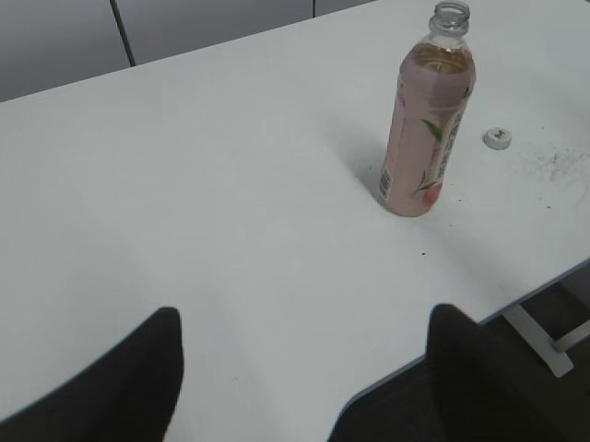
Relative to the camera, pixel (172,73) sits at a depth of six hundred thirty-six millimetres.
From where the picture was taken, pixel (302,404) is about three hundred thirty-seven millimetres away.
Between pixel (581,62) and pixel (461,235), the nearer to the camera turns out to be pixel (461,235).
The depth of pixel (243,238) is four hundred forty millimetres.
